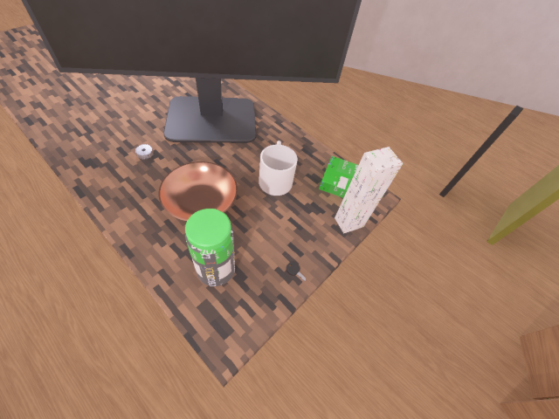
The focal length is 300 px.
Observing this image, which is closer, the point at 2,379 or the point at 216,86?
the point at 216,86

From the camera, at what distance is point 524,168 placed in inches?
85.92

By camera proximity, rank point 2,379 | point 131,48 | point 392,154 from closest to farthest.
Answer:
point 392,154, point 131,48, point 2,379

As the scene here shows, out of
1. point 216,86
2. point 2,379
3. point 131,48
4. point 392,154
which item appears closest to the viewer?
point 392,154

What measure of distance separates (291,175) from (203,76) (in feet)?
0.99

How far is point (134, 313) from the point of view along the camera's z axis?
134.8cm

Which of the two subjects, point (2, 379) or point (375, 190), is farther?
point (2, 379)

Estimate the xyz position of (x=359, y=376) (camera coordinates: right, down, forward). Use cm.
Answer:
(34.7, 72.7, 129.0)

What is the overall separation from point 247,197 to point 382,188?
0.27m

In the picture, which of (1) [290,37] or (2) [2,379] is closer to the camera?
(1) [290,37]

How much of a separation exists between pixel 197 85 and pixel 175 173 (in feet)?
0.74

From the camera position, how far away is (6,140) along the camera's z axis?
1856mm

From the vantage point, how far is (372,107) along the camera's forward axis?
2.43 metres

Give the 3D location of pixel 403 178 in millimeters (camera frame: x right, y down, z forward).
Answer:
(841, -209, 2005)

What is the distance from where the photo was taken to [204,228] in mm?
409

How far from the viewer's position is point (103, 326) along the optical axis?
1304mm

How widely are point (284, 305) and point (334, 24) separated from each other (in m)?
0.55

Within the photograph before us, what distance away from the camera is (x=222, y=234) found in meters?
0.41

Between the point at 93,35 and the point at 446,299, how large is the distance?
1.75m

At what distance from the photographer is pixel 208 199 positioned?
613mm

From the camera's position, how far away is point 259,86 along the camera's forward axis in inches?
96.42

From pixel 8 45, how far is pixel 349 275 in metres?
1.58

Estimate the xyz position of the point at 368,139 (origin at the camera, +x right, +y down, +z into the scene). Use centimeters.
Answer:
(65.8, -52.2, 220.3)
